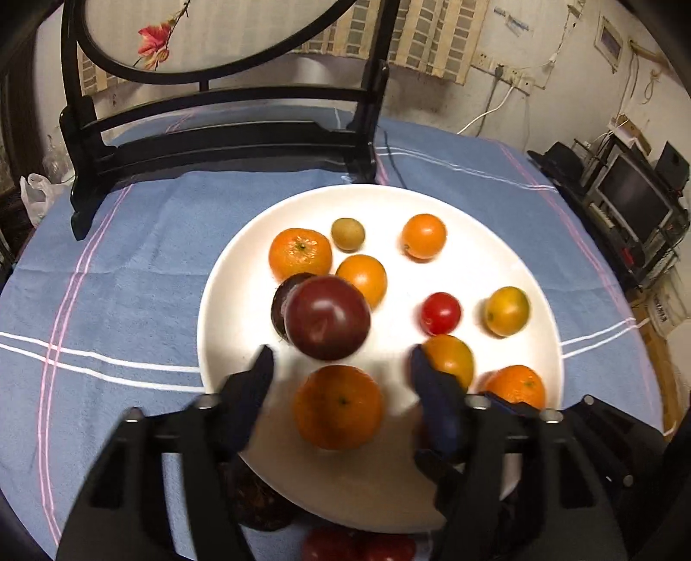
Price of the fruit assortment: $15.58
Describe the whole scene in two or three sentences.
A white plate holding orange, red, yellowish and dark round fruits sits on a blue cloth with white and pink stripes. Behind it stands a black frame with an oval panel showing a red flower, and a cluttered area with a dark screen is off to the right. Black gripper fingers reach in from the bottom of the view.
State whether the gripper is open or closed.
Open
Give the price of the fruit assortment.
$15.58
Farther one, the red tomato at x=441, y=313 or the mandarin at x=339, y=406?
the red tomato
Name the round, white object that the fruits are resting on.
A plate
